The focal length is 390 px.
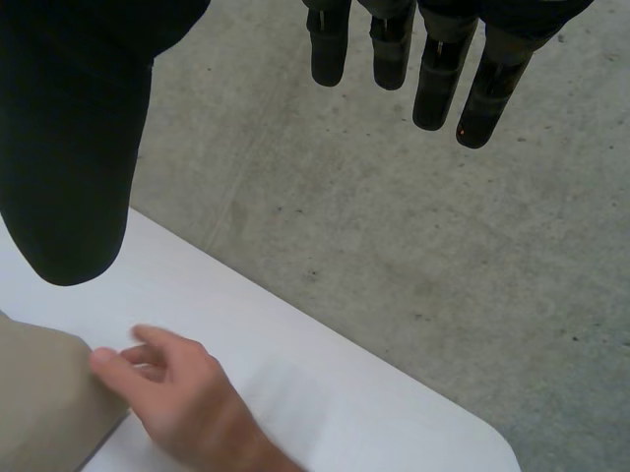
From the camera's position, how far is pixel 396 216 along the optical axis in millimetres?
669

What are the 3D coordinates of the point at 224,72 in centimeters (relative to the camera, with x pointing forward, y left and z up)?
(70.3, 15.7, 29.2)

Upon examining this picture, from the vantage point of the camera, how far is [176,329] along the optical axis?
0.533 metres

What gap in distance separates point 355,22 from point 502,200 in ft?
1.238

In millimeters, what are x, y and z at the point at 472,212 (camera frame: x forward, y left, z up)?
(637, -266, 33)

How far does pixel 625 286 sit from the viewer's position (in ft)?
1.964

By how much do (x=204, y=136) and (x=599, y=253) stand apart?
27.57 inches

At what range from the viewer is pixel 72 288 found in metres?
0.511

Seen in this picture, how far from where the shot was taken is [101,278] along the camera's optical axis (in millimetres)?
561

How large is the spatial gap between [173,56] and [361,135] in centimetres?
38.5

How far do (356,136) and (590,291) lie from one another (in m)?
0.452

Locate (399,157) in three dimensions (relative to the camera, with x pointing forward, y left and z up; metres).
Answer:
(0.652, -0.147, 0.126)

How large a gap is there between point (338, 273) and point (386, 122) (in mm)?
278

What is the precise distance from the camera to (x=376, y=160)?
26.08 inches

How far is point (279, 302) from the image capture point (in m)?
0.726

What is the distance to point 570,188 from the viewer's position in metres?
0.596

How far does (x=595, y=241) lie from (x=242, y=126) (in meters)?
0.616

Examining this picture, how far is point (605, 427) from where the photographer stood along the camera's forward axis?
641 millimetres
